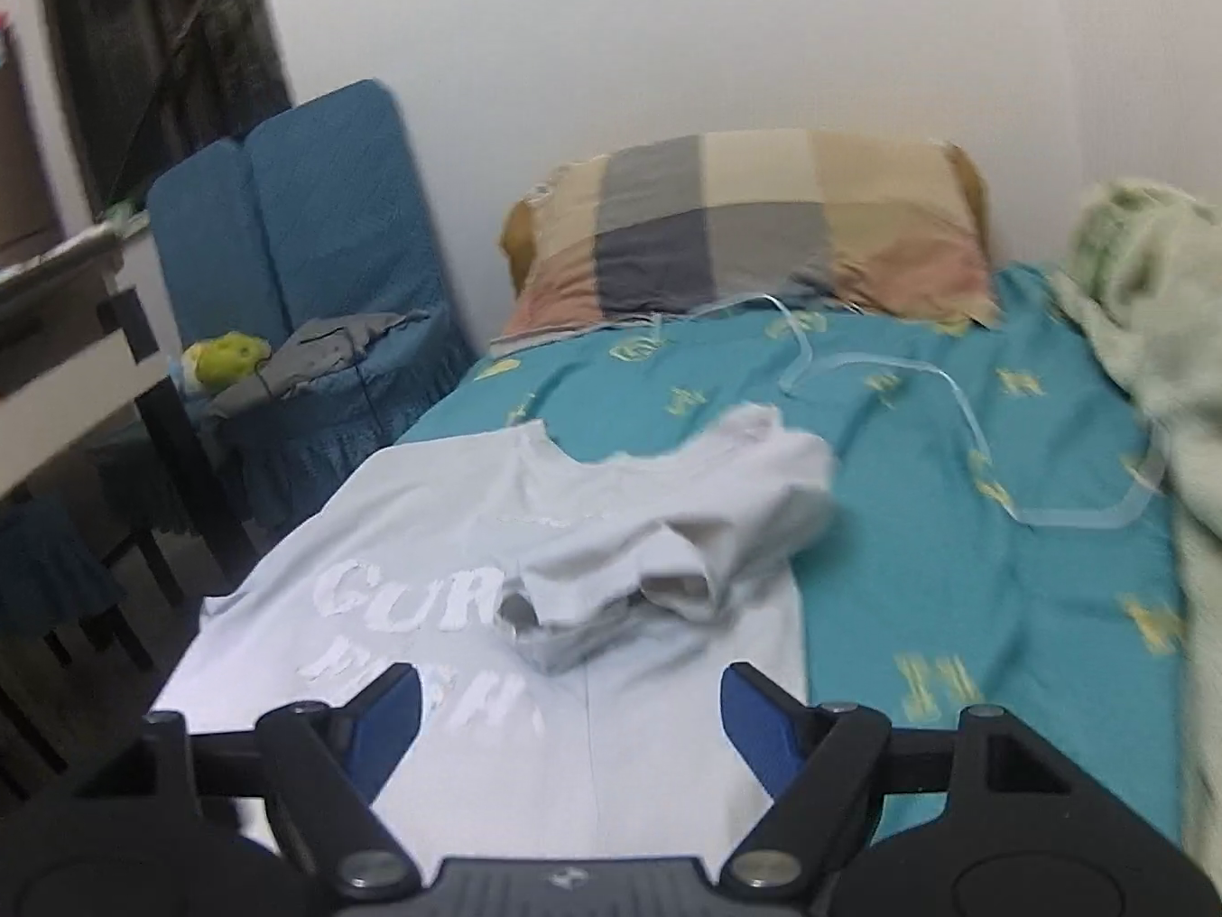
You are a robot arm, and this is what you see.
Let me know the depth of the pillow located at (683,223). Answer: 0.913 m.
Let me know the depth of the sleeve. Answer: 0.350 m.
Let me know the depth of the white garment located at (607,756). Answer: 0.305 m.
Let me know the depth of the teal bedsheet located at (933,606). Answer: 0.364 m.
What size is the sleeve along its longest edge? Answer: 0.210 m.
